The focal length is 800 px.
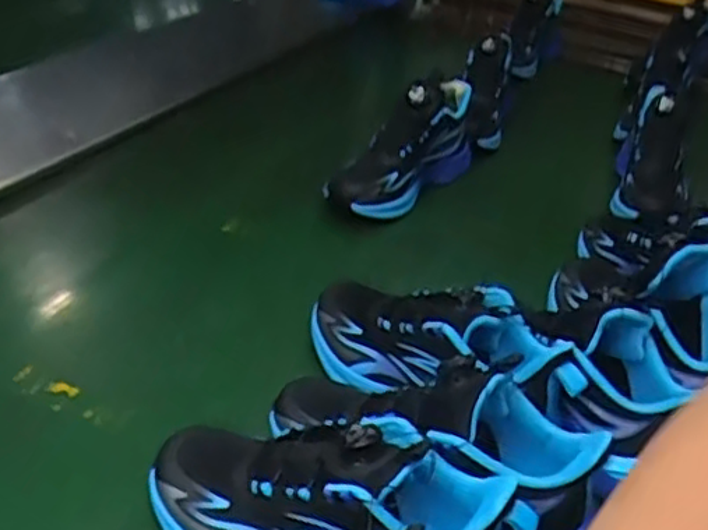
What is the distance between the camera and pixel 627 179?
3.386 feet

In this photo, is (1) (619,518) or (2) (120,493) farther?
(2) (120,493)

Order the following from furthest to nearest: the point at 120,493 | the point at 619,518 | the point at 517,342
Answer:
the point at 517,342 → the point at 120,493 → the point at 619,518

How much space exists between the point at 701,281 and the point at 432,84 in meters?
0.452

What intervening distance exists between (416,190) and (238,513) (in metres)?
0.572

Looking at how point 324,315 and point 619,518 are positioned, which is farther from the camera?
point 324,315

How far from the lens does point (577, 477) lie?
49.2 cm

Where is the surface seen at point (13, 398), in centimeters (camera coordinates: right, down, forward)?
(-27.6, 10.8, 66.0)

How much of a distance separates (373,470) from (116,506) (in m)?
0.202

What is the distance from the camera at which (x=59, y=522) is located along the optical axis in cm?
55.7

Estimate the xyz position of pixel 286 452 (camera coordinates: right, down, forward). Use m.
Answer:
(-0.043, 0.120, 0.511)

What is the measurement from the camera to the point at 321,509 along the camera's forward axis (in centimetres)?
47.2

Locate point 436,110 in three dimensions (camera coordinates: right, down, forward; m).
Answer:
(0.103, -0.193, 0.992)

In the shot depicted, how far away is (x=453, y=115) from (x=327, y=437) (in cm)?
63.0

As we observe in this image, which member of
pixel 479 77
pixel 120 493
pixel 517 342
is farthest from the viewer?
pixel 479 77

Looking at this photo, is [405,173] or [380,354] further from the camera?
[405,173]

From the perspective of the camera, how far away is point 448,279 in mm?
1051

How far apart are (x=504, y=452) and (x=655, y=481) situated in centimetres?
30.3

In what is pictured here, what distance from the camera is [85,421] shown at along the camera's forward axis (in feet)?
2.098

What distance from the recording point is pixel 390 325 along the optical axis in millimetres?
651

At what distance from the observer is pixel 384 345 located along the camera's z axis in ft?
2.134

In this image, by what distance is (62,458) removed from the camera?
60.4 cm
